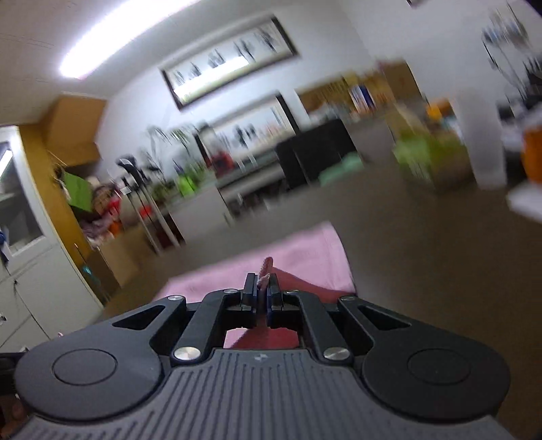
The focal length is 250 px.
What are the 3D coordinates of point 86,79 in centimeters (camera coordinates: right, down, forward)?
(-142.7, -115.4, 141.5)

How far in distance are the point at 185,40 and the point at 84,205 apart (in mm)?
1708

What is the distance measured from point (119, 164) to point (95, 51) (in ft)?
2.890

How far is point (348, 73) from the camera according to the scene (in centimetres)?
186.3

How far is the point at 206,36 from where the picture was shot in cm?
179.5

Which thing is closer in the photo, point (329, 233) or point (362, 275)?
point (362, 275)

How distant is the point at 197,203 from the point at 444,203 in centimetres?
158.8

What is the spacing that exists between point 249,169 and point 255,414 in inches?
64.20

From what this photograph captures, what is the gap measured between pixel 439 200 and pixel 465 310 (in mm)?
201

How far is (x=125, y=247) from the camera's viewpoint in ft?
5.298

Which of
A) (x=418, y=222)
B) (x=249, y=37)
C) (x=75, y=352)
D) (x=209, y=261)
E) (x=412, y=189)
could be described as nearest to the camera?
(x=75, y=352)

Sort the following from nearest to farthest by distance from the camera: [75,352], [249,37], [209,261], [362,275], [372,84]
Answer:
[75,352], [362,275], [209,261], [372,84], [249,37]

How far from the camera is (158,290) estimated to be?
464 millimetres

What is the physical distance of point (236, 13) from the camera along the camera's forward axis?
1.599 metres

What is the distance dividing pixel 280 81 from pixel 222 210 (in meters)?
1.231

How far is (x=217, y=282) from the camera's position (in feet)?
1.079

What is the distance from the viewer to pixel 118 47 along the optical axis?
127.5cm

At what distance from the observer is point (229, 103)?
2014 mm

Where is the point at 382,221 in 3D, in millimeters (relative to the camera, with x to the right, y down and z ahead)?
(161, -1, 315)

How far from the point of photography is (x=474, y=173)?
276 mm

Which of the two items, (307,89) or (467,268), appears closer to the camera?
(467,268)

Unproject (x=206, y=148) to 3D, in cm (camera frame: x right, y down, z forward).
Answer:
(-50.8, -65.2, 213.3)

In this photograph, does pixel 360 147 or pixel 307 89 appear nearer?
pixel 360 147
